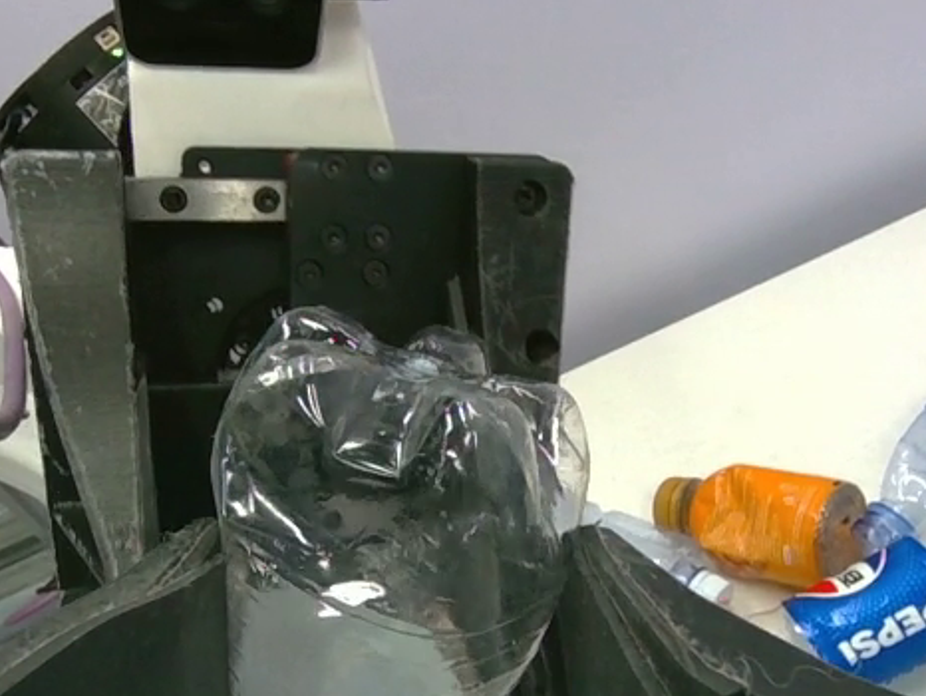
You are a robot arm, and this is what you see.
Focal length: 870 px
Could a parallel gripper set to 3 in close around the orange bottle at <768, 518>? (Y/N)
Y
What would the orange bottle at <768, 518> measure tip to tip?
Best guess, 4.6 in.
